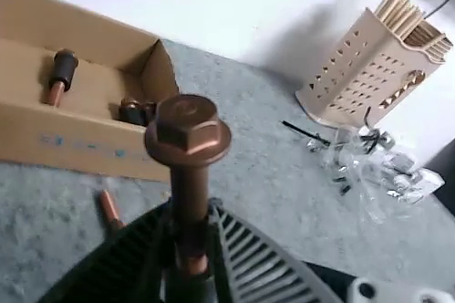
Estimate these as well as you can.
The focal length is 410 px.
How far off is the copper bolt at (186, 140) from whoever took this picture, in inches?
3.7 inches
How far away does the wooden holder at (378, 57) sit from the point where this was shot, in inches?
21.4 inches
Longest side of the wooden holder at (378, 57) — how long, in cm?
20.7 centimeters
